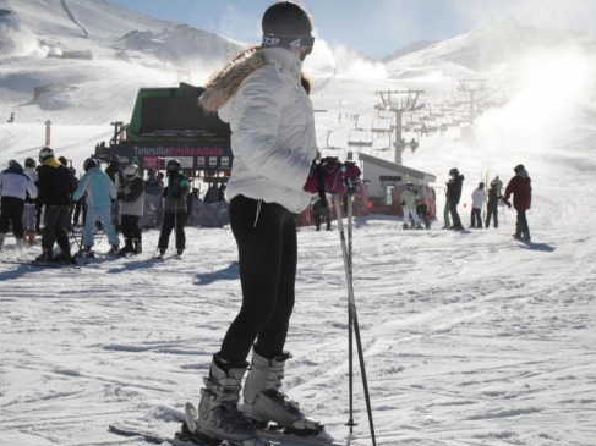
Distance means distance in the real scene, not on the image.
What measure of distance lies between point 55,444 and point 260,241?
1126 millimetres

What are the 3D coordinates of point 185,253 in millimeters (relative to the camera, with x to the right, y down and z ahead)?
(-1899, 516, 12220)

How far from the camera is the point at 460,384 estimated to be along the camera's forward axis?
3.87m

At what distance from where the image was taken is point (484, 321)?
5.94 metres

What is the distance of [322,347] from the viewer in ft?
16.0

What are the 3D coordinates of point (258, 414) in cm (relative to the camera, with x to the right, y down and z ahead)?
(-17, 82, 310)

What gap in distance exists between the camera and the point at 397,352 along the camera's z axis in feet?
15.5

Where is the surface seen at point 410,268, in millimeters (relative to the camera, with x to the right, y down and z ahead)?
(1561, 628, 10121)

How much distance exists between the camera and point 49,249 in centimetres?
1006

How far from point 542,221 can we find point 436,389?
20459 millimetres

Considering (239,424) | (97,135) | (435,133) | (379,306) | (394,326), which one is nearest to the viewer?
(239,424)

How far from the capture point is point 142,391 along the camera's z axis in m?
3.66

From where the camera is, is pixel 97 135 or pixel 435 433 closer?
pixel 435 433

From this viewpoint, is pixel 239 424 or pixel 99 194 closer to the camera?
pixel 239 424

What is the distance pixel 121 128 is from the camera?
23.7 m

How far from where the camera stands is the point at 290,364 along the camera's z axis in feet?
14.2

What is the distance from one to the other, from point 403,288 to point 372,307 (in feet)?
4.45

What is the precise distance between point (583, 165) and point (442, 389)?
43475 millimetres

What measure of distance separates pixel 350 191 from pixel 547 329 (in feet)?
10.7

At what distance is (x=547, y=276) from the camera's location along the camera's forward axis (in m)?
8.96

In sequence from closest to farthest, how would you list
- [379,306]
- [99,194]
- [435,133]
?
1. [379,306]
2. [99,194]
3. [435,133]

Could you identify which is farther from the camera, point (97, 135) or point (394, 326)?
point (97, 135)

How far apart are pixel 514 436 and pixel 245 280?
50.2 inches
